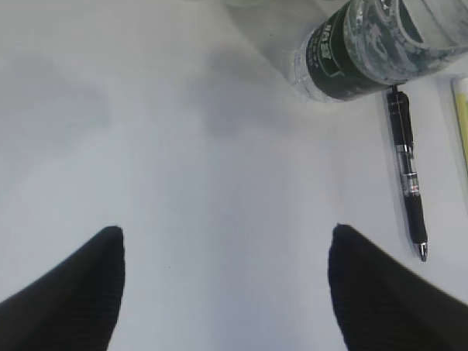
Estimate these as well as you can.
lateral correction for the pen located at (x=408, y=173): 146 mm to the right
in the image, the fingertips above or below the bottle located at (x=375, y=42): below
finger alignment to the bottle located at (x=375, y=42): 74 mm to the right, 56 mm up
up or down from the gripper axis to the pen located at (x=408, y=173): down
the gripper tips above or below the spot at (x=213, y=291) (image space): above
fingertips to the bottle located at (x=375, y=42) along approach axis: 97 mm
